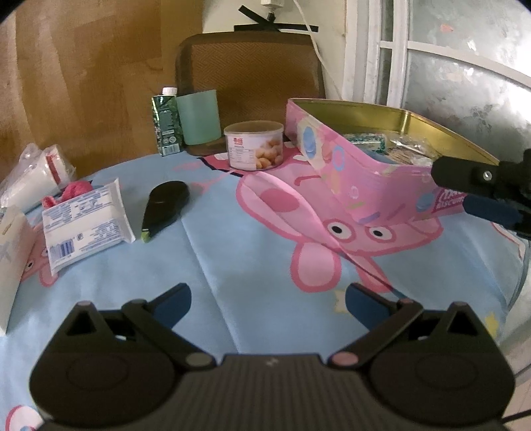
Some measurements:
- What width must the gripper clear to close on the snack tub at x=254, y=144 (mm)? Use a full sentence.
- A grasp on the snack tub at x=254, y=144 requires a jaw opening of about 78 millimetres.
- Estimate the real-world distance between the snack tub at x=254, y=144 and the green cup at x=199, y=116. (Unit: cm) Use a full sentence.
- The green cup at x=199, y=116 lies at a distance from the snack tub at x=254, y=144 of about 18.1 centimetres.
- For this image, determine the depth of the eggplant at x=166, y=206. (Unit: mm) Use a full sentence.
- The distance between the lens and the eggplant at x=166, y=206 is 241 millimetres.
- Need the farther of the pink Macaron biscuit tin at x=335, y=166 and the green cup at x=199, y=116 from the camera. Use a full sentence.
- Of the pink Macaron biscuit tin at x=335, y=166 and the green cup at x=199, y=116, the more distant from the viewpoint is the green cup.
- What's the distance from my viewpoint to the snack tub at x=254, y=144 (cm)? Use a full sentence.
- In camera coordinates, the snack tub at x=254, y=144 has a depth of 31.0 centimetres.
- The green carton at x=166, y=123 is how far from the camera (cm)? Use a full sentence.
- The range from the camera to the green carton at x=166, y=123 is 39.7 centimetres.
